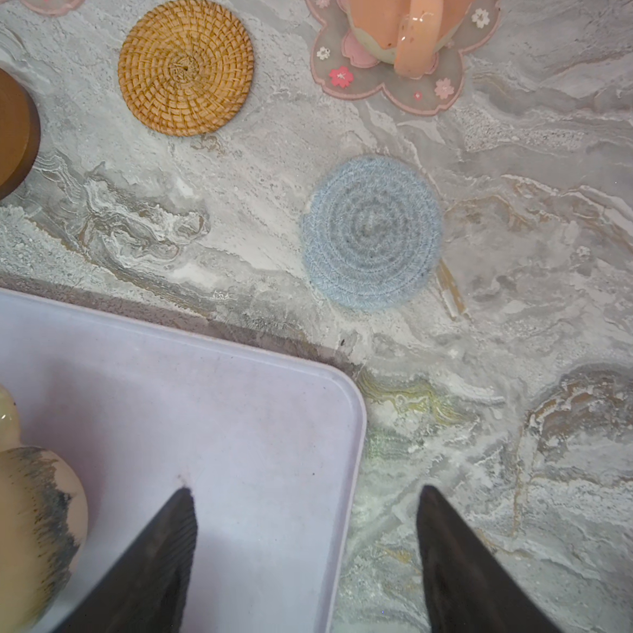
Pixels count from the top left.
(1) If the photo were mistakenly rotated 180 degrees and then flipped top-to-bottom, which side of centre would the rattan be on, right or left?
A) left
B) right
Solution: B
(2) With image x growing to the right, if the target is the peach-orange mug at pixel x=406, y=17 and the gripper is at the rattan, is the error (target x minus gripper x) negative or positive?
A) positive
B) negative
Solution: A
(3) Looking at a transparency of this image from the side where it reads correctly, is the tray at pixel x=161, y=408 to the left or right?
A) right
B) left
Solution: B
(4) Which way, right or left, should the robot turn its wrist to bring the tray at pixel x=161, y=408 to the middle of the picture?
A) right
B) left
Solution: B
